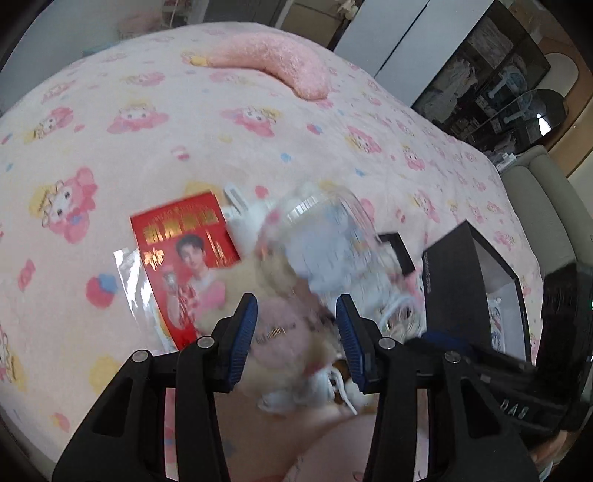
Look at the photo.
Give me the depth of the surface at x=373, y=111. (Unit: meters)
0.580 meters
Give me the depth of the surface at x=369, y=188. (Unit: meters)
0.358 meters
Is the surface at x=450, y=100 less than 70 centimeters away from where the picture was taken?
no
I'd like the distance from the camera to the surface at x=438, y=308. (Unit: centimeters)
27.8 centimeters
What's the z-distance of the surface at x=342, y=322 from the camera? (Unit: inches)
4.0 inches
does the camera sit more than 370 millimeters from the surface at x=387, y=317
no
